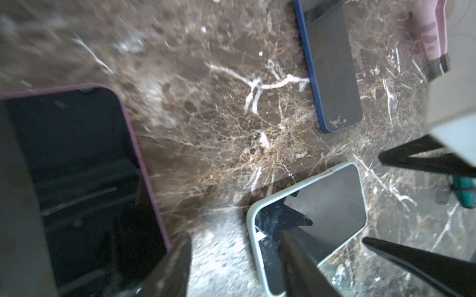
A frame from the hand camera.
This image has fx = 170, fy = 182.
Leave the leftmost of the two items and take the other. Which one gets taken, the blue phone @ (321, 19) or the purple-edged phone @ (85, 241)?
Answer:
the blue phone
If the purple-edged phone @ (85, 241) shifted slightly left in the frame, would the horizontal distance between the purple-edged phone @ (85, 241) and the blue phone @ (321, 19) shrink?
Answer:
no
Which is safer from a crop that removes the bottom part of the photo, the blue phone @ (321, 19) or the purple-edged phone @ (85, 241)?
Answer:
the blue phone
